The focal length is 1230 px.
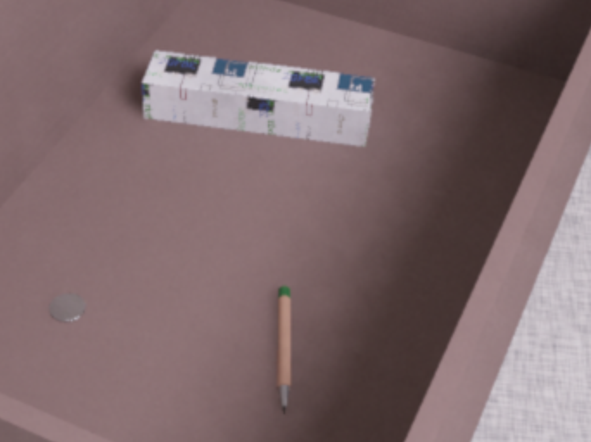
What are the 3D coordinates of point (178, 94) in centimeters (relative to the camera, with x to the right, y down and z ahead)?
(-9.4, -10.2, 98.6)

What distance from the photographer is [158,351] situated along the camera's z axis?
0.845 meters

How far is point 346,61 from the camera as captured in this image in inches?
42.19

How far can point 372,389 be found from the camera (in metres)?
0.831

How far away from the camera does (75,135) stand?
993mm

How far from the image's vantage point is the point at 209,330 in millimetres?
859

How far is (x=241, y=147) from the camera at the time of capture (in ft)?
3.248

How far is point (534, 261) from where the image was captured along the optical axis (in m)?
0.840

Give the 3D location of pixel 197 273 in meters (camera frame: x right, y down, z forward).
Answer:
(-0.071, 0.038, 0.895)

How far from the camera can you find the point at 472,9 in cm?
105.1

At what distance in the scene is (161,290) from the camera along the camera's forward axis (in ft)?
2.896

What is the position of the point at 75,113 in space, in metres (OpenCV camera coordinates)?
(-0.180, -0.088, 0.998)
